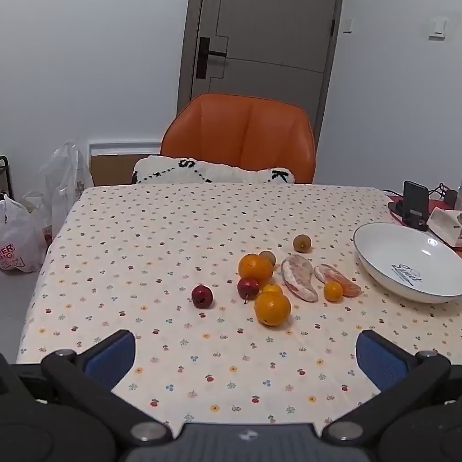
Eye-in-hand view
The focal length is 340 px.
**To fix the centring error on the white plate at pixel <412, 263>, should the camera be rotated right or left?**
Right

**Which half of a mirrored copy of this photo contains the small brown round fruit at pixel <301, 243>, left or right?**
Left

